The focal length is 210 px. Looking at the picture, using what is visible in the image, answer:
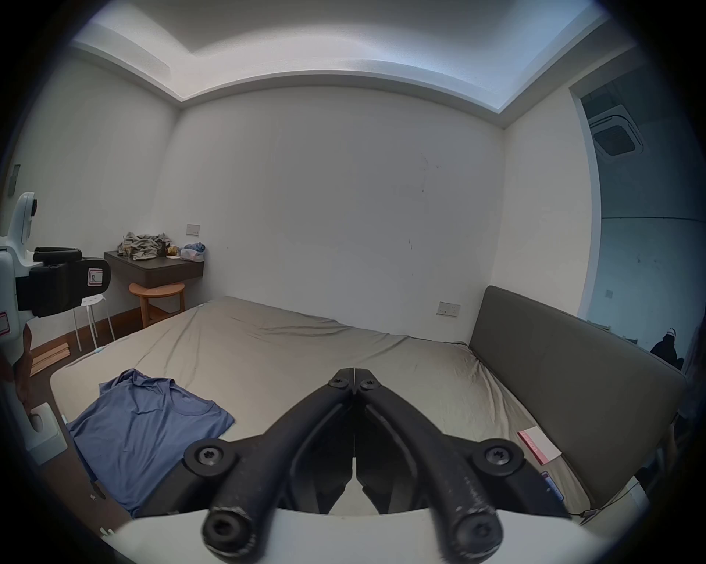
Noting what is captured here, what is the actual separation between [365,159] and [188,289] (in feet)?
6.185

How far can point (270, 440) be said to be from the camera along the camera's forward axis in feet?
0.169

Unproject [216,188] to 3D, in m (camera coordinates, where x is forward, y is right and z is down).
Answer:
(1.393, -1.141, -0.786)

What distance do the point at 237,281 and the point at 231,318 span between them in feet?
1.441

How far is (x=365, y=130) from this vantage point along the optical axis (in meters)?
1.269

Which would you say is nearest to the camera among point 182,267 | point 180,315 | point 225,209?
point 180,315

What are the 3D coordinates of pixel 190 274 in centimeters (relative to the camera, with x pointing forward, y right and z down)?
(135.6, -130.6, -6.2)

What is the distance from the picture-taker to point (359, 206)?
136.5cm

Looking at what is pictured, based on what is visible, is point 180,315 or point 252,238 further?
point 252,238

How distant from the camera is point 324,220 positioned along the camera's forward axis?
54.85 inches

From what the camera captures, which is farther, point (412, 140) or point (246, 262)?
point (246, 262)

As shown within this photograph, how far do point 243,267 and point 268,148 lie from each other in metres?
0.960

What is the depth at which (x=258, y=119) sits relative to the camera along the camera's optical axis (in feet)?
4.205

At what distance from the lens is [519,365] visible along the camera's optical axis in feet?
2.700

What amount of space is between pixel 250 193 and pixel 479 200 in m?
1.729

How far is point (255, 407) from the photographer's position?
57.8 centimetres

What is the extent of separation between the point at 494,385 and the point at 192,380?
144.6cm

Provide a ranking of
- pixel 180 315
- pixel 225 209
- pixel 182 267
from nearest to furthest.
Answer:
1. pixel 180 315
2. pixel 182 267
3. pixel 225 209

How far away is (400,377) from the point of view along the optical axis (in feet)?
3.100

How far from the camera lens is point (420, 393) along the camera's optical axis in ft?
2.699

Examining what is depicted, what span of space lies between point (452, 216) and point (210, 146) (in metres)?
2.115

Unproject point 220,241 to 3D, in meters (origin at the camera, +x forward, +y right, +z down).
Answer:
(1.466, -1.075, -0.332)
